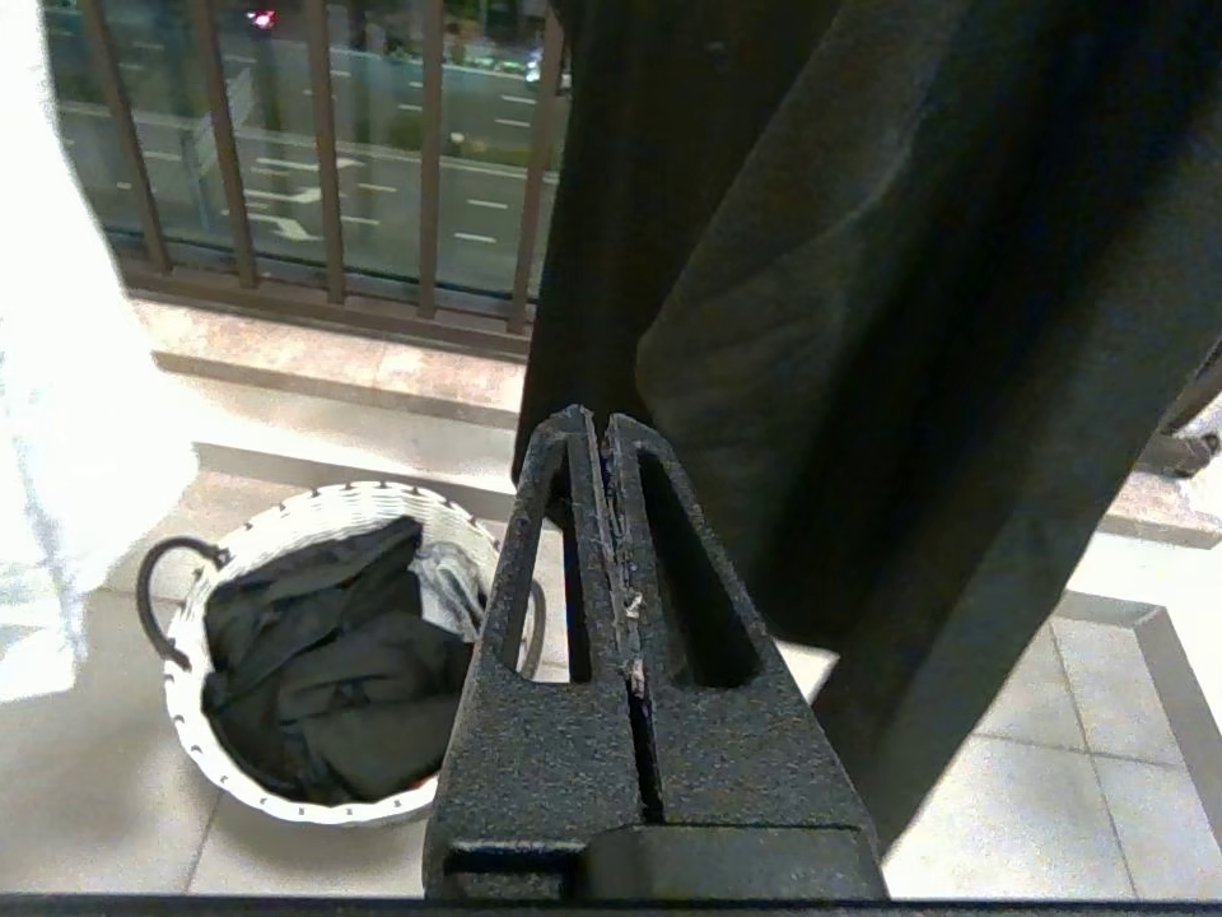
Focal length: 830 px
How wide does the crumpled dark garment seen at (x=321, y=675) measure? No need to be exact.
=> 254 mm.
